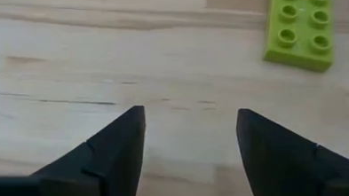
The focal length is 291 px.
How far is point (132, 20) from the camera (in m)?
0.162
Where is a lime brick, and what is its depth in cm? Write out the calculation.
Position in the image: (298, 30)
Edges: (267, 14), (330, 19)
Span in the image = sqrt((330 - 267)^2 + (19 - 14)^2) = 63 px
Physical span ≈ 3.1 cm
Depth = focal length * physical span / span in the image = 291 * 3.1 / 63 = 14.3 cm
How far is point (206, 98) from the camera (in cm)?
13.8
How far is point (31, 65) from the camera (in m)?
0.148
